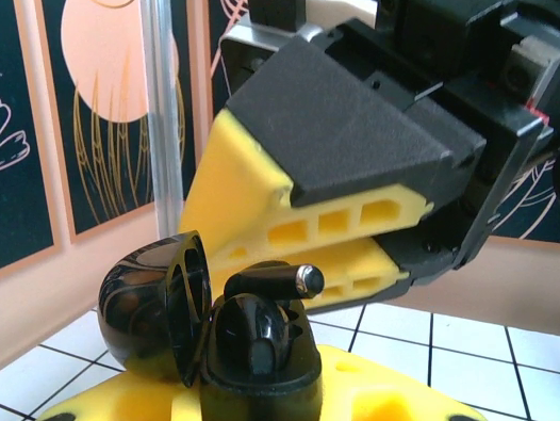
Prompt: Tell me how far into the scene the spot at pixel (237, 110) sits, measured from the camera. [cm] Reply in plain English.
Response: Along the camera's viewing axis, the spot at pixel (237, 110) is 10.9 cm out.

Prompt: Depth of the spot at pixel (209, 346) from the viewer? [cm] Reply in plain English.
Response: The camera is separated from the spot at pixel (209, 346) by 7.0 cm.

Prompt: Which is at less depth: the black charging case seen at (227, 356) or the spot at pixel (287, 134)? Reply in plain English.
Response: From the camera's viewpoint, the closer of the black charging case seen at (227, 356) and the spot at pixel (287, 134) is the black charging case seen at (227, 356).

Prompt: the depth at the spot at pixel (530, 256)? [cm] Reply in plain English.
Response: The distance from the camera to the spot at pixel (530, 256) is 66.3 cm.

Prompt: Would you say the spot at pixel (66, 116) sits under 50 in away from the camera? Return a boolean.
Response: True

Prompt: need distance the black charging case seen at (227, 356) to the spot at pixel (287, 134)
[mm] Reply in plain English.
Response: The vector from the black charging case seen at (227, 356) to the spot at pixel (287, 134) has a length of 56 mm.

